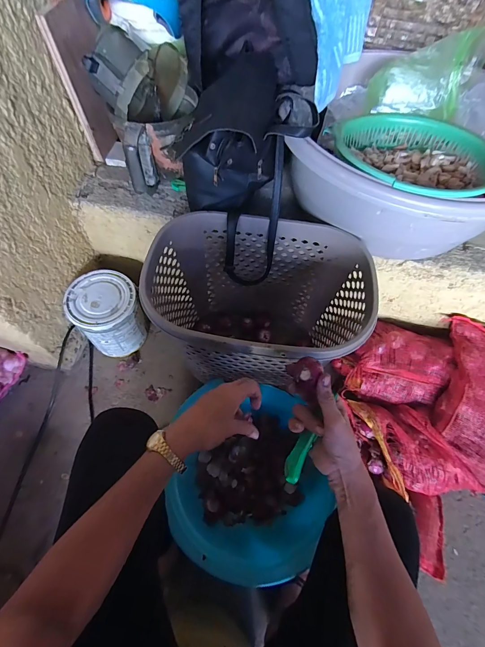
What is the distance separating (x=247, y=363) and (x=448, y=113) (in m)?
0.719

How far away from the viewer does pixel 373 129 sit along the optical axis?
2.264 feet

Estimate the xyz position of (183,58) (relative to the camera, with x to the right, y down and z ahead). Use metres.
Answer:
(-0.133, -0.594, 0.692)

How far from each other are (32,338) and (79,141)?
0.484 m

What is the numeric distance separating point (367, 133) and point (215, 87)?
0.346 meters

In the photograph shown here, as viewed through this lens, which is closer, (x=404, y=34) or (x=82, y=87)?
(x=82, y=87)

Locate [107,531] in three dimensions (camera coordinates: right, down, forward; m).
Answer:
(-0.142, 0.219, 0.324)

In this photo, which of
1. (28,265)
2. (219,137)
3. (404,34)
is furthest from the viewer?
(404,34)

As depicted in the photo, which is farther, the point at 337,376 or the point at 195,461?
the point at 337,376

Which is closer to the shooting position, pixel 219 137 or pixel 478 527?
pixel 219 137

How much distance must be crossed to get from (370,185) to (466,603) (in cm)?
91.8

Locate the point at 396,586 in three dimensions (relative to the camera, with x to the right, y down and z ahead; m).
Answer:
(0.160, 0.274, 0.321)

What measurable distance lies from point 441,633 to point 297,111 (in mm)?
1155

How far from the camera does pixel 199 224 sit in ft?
2.253

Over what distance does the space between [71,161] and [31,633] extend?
0.822m

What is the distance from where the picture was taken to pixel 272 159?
62.2 cm

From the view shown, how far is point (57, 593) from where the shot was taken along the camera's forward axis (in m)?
0.287

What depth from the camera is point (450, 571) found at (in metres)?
0.717

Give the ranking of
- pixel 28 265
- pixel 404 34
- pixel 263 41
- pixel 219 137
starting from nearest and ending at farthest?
pixel 219 137 < pixel 263 41 < pixel 28 265 < pixel 404 34

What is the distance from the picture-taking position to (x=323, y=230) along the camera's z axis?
0.682 metres

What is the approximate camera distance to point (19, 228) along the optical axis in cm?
62.5

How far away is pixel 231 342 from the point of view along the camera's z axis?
540 mm

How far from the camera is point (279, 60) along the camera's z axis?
0.599m
